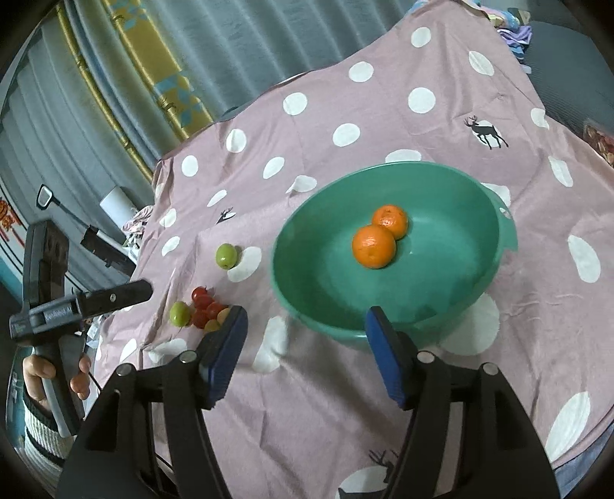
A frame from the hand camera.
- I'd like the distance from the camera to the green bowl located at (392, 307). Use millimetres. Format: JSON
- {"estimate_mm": 214}
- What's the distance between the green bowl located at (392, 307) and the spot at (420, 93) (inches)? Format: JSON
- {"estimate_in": 18.9}
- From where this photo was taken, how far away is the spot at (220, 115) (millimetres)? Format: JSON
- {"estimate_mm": 920}
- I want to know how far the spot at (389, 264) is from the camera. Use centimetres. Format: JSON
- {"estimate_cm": 24.8}
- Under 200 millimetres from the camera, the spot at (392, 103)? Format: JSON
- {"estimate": false}
